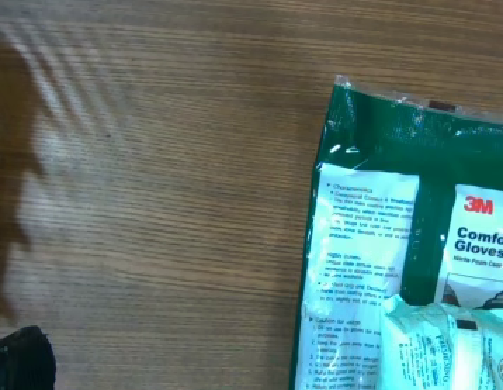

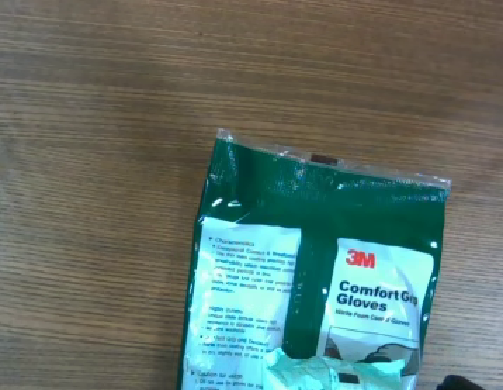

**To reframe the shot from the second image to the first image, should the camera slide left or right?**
left

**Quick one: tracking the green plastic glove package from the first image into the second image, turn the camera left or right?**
left

